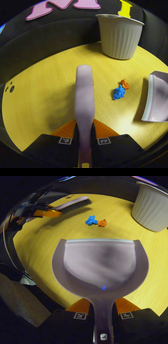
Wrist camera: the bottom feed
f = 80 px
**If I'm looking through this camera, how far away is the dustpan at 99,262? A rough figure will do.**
172 mm.

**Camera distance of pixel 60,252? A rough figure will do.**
182 mm.

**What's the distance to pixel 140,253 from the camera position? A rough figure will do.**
138 mm.

